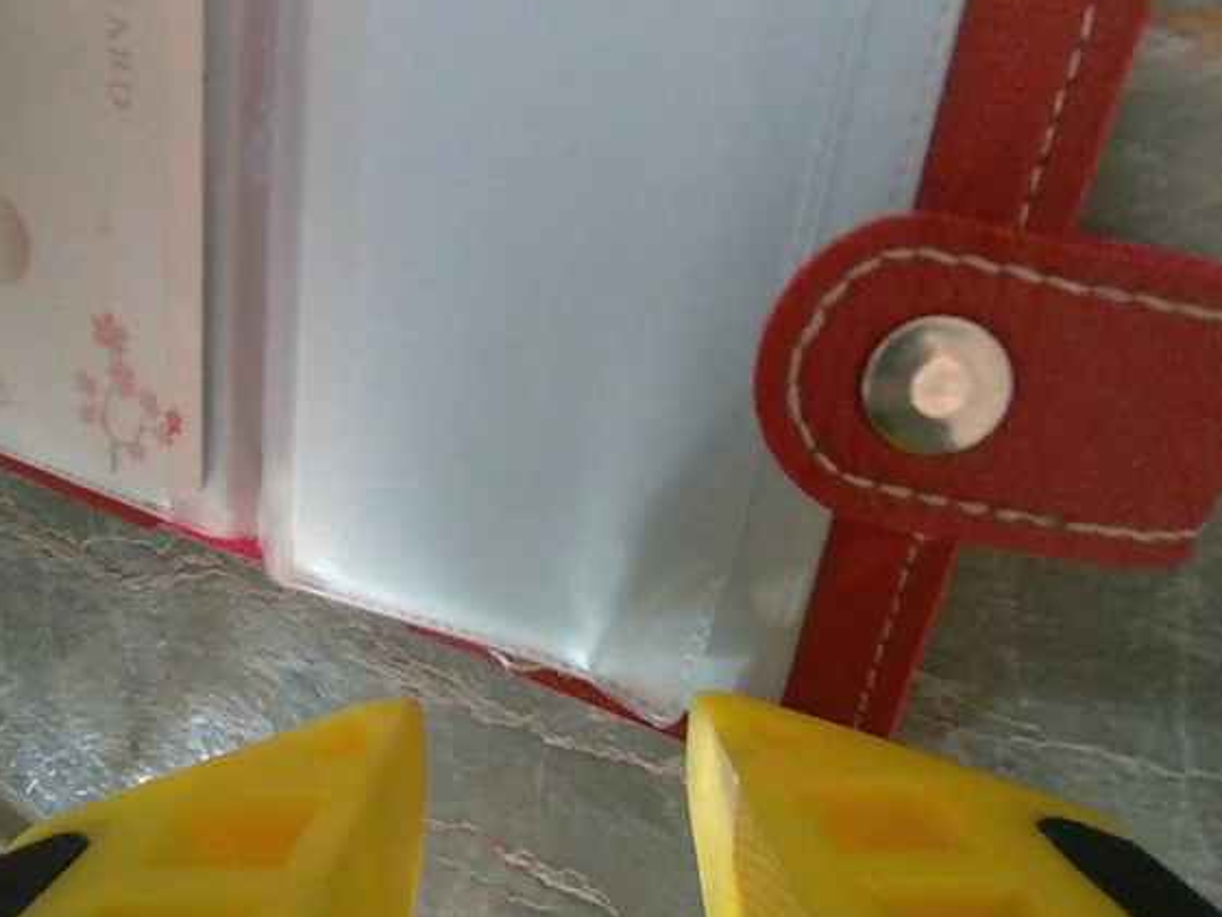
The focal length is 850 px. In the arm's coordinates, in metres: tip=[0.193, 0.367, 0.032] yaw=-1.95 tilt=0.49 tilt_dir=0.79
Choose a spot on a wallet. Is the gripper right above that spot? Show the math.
Wallet: pixel (580, 277)
Where the gripper would land: (579, 697)
Offset right in the image ≈ 0.001 m
Offset up in the image ≈ 0.049 m
Image right, in the arm's axes = (cos(yaw), sin(yaw)) = (cos(-1.95), sin(-1.95)) = (-0.370, -0.929)
Image up, in the arm's axes = (-sin(yaw), cos(yaw)) = (0.929, -0.370)
Move = offset right · image right + offset up · image up = 0.001 · (-0.370, -0.929) + 0.049 · (0.929, -0.370) = (0.045, -0.019) m
Target = tip + move = (0.193, 0.367) + (0.045, -0.019) = (0.238, 0.348) m
Distance to move = √(0.045² + (-0.019)²) = 0.049 m
Lined up (within 0.02 m)? 0.049 ≥ 0.02, so no
